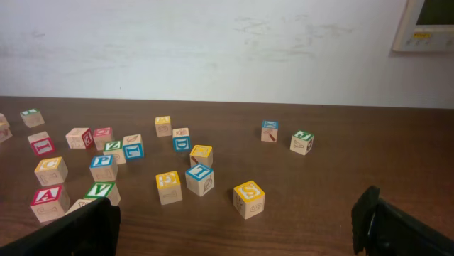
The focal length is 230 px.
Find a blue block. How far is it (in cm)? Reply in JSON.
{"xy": [133, 149], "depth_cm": 40.9}
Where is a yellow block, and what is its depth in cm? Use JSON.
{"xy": [250, 191], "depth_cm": 30.1}
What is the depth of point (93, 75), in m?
0.640
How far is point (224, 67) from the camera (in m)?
0.601
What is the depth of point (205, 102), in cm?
64.2
